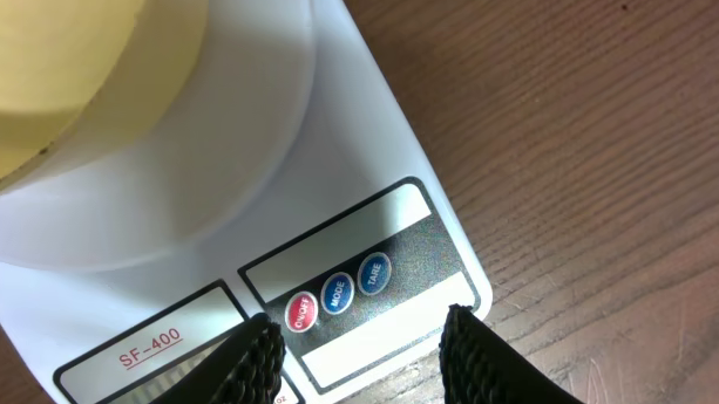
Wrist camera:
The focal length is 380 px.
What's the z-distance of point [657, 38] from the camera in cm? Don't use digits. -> fifteen centimetres
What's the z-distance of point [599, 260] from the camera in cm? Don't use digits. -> fifteen centimetres
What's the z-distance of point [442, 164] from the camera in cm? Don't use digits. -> fifteen centimetres
